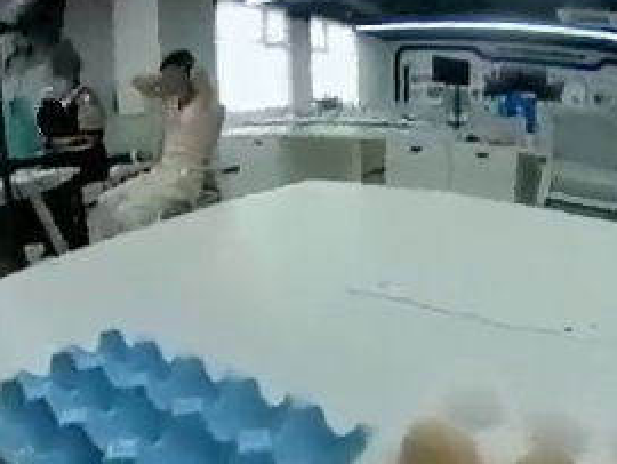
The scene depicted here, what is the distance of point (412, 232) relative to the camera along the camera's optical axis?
2.464ft

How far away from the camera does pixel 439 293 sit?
0.50 metres

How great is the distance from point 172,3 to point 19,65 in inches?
111.46

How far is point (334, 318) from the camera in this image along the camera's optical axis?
444mm

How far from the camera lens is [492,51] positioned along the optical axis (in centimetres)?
662.4

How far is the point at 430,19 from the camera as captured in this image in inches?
246.97

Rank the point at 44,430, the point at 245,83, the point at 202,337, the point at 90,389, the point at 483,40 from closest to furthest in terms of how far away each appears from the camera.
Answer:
the point at 44,430 < the point at 90,389 < the point at 202,337 < the point at 245,83 < the point at 483,40

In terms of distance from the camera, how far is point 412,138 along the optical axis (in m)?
2.73

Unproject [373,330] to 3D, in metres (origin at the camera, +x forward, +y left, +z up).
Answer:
(0.422, -0.059, -0.087)

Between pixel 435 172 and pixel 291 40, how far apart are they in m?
4.46

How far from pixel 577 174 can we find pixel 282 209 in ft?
6.34

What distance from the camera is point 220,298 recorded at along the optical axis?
19.87 inches

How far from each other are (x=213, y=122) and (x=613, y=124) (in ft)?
6.61

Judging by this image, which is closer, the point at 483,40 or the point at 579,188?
the point at 579,188

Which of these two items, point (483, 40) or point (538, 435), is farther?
point (483, 40)

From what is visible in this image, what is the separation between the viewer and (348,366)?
361 mm

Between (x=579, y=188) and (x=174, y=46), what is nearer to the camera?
(x=579, y=188)

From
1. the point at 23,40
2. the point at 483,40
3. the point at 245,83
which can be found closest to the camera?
the point at 23,40

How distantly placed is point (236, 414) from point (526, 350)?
25.6 cm

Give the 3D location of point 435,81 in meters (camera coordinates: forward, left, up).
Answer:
(5.476, -1.496, 1.859)

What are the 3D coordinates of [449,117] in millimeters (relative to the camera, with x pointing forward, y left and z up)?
(5720, -1723, 1468)

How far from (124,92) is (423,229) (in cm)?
425.1

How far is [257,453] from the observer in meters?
0.22
